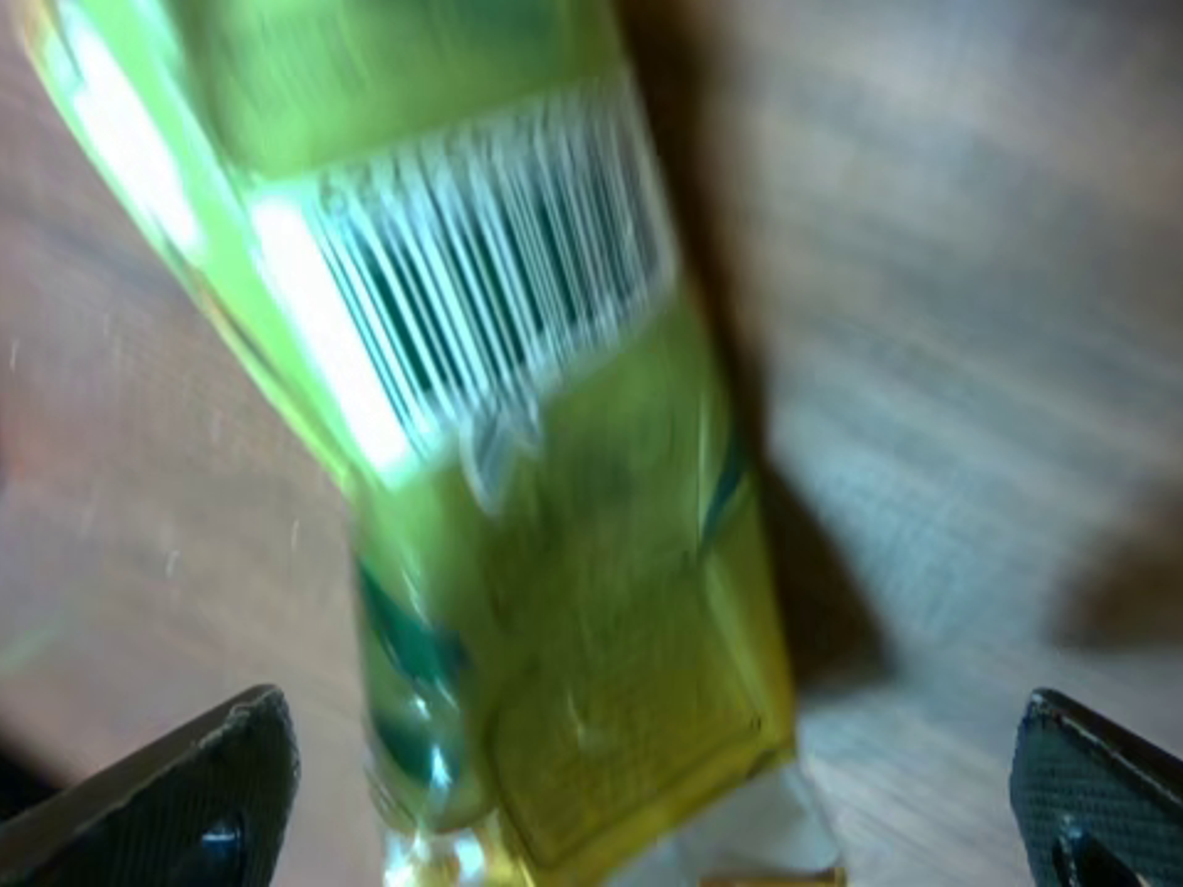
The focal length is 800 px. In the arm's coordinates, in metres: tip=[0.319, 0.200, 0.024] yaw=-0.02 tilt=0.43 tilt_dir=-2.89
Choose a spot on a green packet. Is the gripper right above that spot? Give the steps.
Green packet: pixel (374, 154)
Going straight down, the gripper lands at: (665, 701)
Offset right in the picture ≈ -0.028 m
Offset up in the picture ≈ 0.063 m
Picture right, in the arm's axes = (cos(yaw), sin(yaw)) = (cos(-0.02), sin(-0.02)) = (1.000, -0.020)
Picture up, in the arm's axes = (-sin(yaw), cos(yaw)) = (0.020, 1.000)
Move = offset right · picture right + offset up · picture up = -0.028 · (1.000, -0.020) + 0.063 · (0.020, 1.000) = (-0.027, 0.064) m
Goal = tip + move = (0.319, 0.200) + (-0.027, 0.064) = (0.292, 0.264) m
Length of the move = √((-0.027)² + 0.064²) = 0.069 m
Lined up (within 0.02 m)? 0.069 ≥ 0.02, so no
